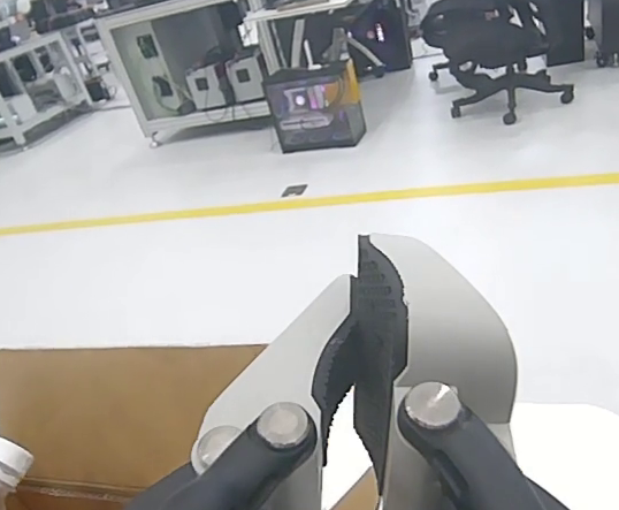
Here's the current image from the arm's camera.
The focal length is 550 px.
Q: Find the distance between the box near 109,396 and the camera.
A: 46 centimeters
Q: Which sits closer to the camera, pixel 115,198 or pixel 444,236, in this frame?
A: pixel 444,236
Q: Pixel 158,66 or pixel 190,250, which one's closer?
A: pixel 190,250
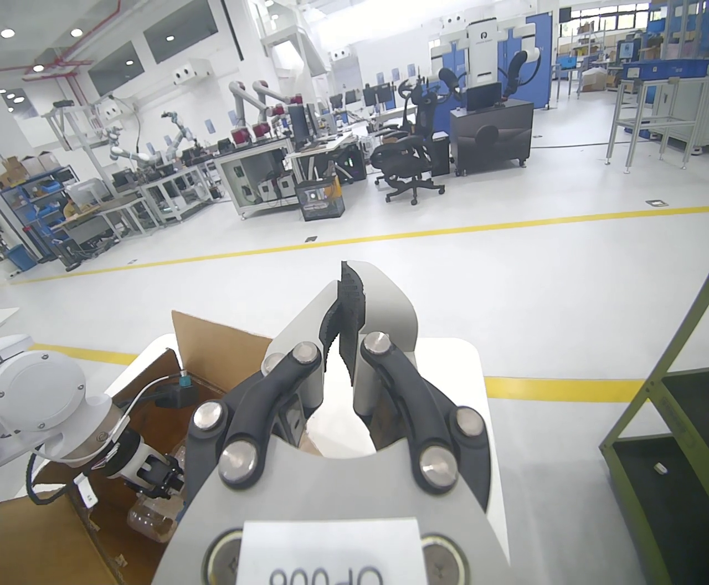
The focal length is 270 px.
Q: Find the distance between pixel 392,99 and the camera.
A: 445 centimeters
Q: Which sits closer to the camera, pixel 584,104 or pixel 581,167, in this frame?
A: pixel 581,167
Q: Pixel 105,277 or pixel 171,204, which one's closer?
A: pixel 105,277
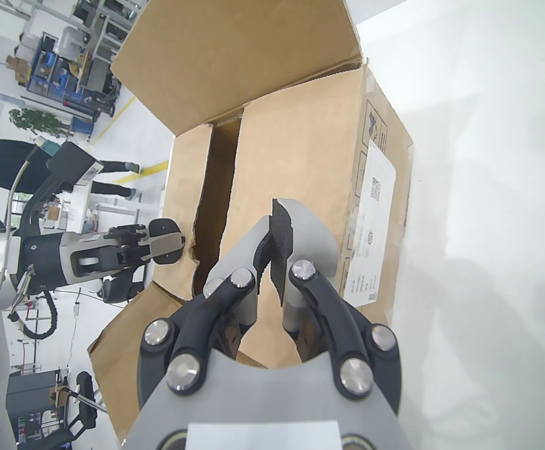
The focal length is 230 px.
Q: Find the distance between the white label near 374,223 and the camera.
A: 18 centimeters
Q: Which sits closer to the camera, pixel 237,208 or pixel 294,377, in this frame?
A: pixel 294,377
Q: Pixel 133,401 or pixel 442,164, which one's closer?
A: pixel 133,401
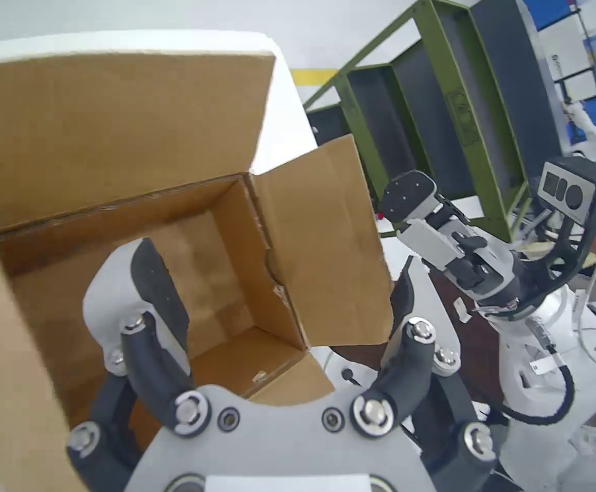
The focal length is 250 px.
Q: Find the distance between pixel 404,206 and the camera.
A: 27 centimeters
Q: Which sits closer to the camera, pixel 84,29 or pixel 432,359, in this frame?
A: pixel 432,359
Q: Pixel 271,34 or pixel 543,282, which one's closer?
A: pixel 543,282
